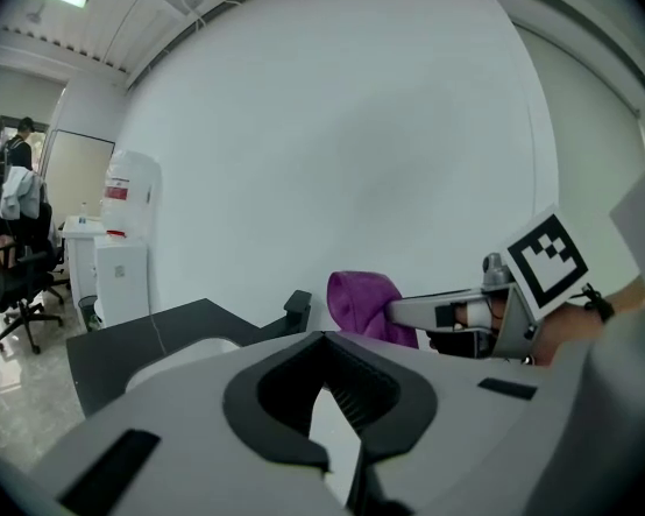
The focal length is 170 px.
Prompt: Please report the distance between the lens and the cloth seen at column 364, row 305. Reply in plain English.
Response: The cloth seen at column 364, row 305 sits about 7.2in away.

Prompt: Please report the distance between the lens and the spot at pixel column 388, row 205. Reply in plain English.
Response: The spot at pixel column 388, row 205 sits about 14.9in away.

Prompt: Please report the distance between the lens and the spot at pixel column 182, row 331. Reply in plain English.
Response: The spot at pixel column 182, row 331 sits about 16.4in away.

